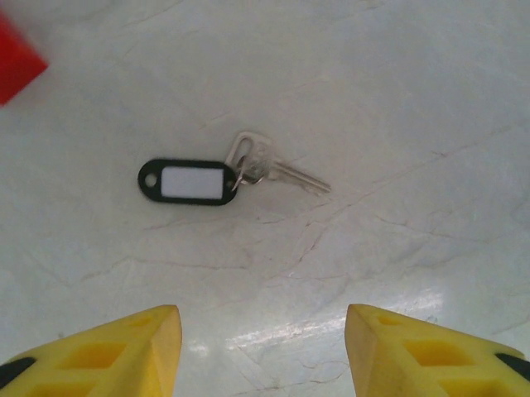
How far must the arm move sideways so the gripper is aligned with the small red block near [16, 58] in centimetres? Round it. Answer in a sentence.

The lateral offset of the small red block near [16, 58] from the gripper fingertips is 11 centimetres to the left.

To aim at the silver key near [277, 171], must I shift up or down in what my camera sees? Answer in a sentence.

The gripper, to aim squarely at the silver key near [277, 171], must move in the image up.

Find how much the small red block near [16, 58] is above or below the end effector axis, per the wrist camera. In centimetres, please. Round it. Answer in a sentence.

In the end effector frame, the vertical misalignment between the approach axis and the small red block near [16, 58] is 7 centimetres up.

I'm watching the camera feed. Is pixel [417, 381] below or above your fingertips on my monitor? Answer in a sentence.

Pixel [417, 381] appears below the fingertips in the shot.

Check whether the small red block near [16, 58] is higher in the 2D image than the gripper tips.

Yes.

